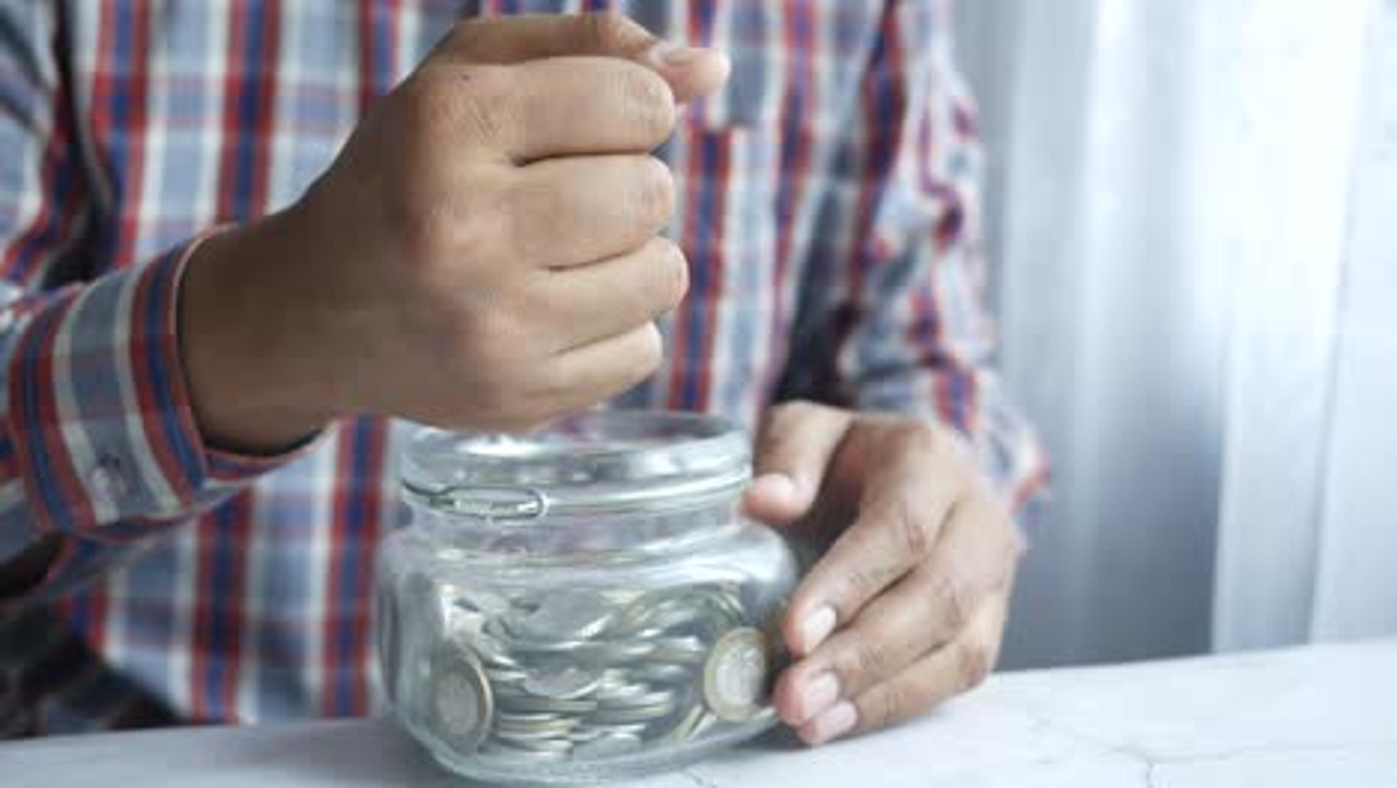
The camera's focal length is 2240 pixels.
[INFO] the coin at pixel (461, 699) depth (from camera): 545 millimetres.
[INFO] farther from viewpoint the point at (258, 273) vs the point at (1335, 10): The point at (1335, 10).
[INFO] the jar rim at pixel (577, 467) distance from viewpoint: 565 millimetres.
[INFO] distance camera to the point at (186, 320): 599 millimetres.
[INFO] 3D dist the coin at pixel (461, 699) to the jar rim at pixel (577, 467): 65 millimetres.
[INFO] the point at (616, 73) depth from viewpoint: 542 millimetres.
